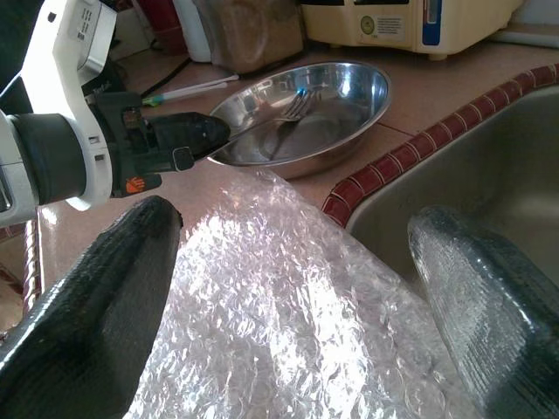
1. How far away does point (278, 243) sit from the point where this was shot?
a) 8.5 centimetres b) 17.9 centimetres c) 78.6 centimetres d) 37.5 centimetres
b
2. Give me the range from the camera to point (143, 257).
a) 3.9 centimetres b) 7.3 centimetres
b
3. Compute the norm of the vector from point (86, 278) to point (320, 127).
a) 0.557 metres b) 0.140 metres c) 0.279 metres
c
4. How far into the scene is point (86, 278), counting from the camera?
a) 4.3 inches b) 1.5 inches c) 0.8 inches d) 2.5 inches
d
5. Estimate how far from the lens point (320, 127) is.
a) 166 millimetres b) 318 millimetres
b
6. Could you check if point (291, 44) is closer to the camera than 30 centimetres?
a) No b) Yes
a
